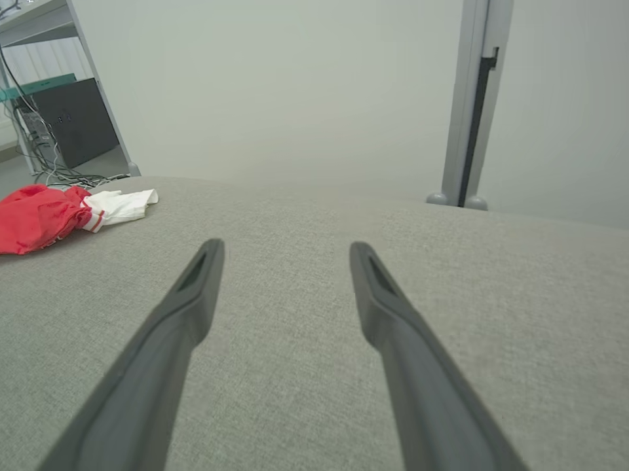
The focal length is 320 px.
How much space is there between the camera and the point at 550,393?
18.0cm

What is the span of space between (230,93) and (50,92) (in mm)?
1659

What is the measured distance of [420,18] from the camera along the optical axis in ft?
1.687

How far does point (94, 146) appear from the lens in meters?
1.924

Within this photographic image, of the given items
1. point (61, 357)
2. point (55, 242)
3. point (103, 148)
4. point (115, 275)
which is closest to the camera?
point (61, 357)

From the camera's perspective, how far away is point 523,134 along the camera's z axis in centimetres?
54.4

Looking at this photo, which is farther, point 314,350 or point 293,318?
point 293,318

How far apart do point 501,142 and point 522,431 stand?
1.708 feet

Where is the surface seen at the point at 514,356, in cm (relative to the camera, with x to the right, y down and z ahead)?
(12.0, 7.3, 20.0)

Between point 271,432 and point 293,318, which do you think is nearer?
point 271,432

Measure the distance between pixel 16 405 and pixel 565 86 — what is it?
0.727m

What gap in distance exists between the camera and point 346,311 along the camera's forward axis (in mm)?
237

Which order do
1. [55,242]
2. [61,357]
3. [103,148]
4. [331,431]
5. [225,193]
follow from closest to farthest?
1. [331,431]
2. [61,357]
3. [55,242]
4. [225,193]
5. [103,148]

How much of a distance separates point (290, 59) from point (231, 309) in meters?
0.568

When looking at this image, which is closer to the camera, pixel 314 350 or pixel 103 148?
pixel 314 350

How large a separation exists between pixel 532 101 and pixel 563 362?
47.0 centimetres

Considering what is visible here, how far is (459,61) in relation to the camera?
0.526 m

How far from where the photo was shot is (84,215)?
0.351m

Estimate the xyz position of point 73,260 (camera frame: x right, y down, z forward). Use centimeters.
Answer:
(-26.7, 2.7, 33.1)

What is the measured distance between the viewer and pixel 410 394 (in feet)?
0.210

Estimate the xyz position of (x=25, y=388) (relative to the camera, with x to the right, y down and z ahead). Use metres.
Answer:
(-0.204, 0.109, 0.205)

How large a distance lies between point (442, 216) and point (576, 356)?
7.38 inches

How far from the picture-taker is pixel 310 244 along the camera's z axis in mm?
316
